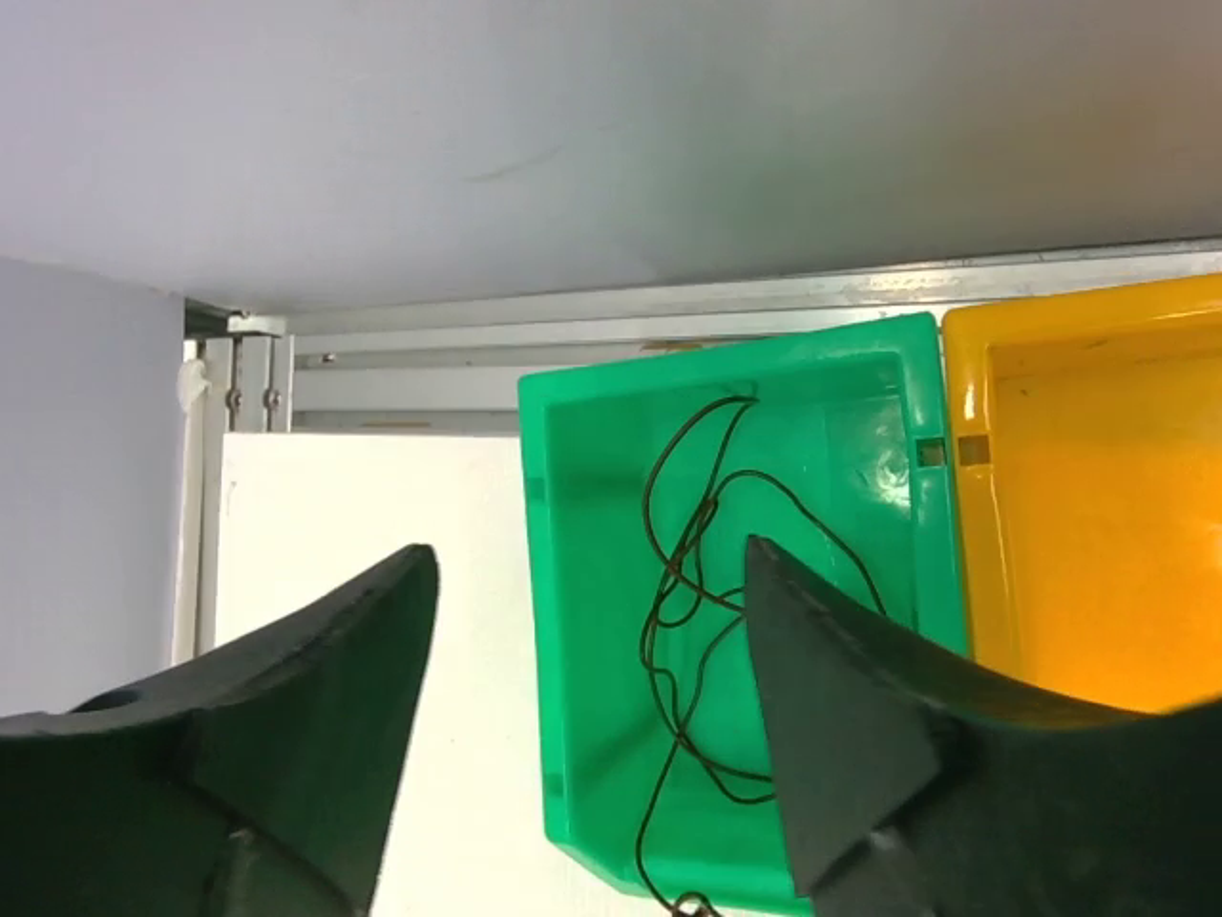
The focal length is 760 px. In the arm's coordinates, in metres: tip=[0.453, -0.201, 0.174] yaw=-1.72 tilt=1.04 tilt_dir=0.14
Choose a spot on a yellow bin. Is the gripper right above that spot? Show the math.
Yellow bin: at (1083, 400)
Spot straight below the gripper: (774, 548)
Gap right in the picture ≈ 0.101 m
Gap up in the picture ≈ 0.047 m
Picture right, in the arm's axes = (cos(yaw), sin(yaw)) = (cos(-1.72), sin(-1.72)) = (-0.149, -0.989)
Picture up, in the arm's axes = (-sin(yaw), cos(yaw)) = (0.989, -0.149)
Move = gap right × picture right + gap up × picture up = 0.101 × (-0.149, -0.989) + 0.047 × (0.989, -0.149) = (0.031, -0.107) m
Target = tip + move = (0.453, -0.201) + (0.031, -0.107) = (0.484, -0.308) m
Distance to move = √(0.031² + (-0.107)²) = 0.111 m
Lined up (within 0.02 m)? 0.111 ≥ 0.02, so no
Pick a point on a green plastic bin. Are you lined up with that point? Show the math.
Green plastic bin: at (846, 425)
Spot straight below the gripper: (774, 548)
Gap right in the picture ≈ 0.028 m
Gap up in the picture ≈ 0.043 m
Picture right, in the arm's axes = (cos(yaw), sin(yaw)) = (cos(-1.72), sin(-1.72)) = (-0.149, -0.989)
Picture up, in the arm's axes = (-sin(yaw), cos(yaw)) = (0.989, -0.149)
Move = gap right × picture right + gap up × picture up = 0.028 × (-0.149, -0.989) + 0.043 × (0.989, -0.149) = (0.038, -0.034) m
Target = tip + move = (0.453, -0.201) + (0.038, -0.034) = (0.491, -0.235) m
Distance to move = √(0.038² + (-0.034)²) = 0.051 m
Lined up (within 0.02 m)? 0.051 ≥ 0.02, so no
